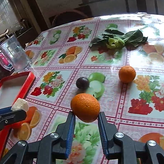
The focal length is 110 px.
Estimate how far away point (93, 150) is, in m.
0.142
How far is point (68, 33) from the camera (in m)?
0.427
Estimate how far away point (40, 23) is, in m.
1.549
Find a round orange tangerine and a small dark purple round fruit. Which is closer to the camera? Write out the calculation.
Round orange tangerine: pixel (85, 107), depth ≈ 11.4 cm
Small dark purple round fruit: pixel (82, 82), depth ≈ 21.9 cm
Comparison: 11.4 < 21.9
Closer to the camera: round orange tangerine
